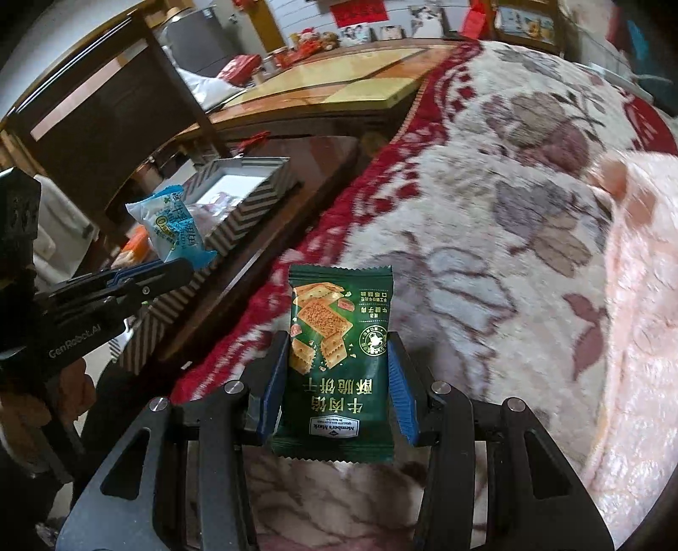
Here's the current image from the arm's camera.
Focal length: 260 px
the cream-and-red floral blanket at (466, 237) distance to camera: 0.211 metres
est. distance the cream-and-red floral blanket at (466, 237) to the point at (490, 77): 0.309 metres
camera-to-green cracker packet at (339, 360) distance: 0.106 metres
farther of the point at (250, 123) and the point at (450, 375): the point at (250, 123)
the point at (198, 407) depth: 0.069 metres
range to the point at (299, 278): 0.125 metres
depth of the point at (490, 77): 0.263 metres
